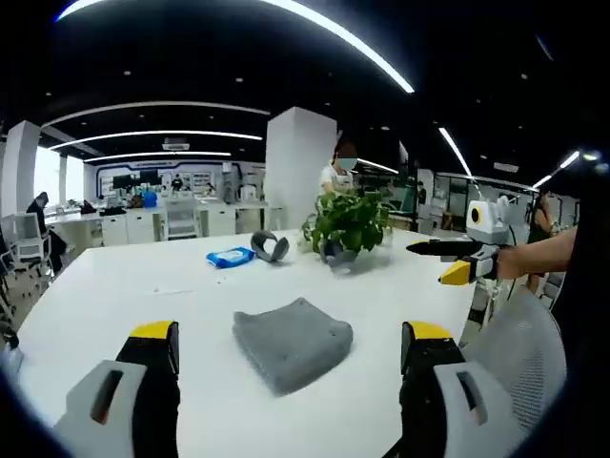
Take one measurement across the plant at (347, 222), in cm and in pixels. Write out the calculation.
True span ≈ 36.4 cm
Edge pixels: (305, 222), (386, 222)
Span in pixels = 386 − 305 = 81 px
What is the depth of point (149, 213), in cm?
208.6
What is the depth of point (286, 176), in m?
3.55
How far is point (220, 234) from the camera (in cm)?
275.4
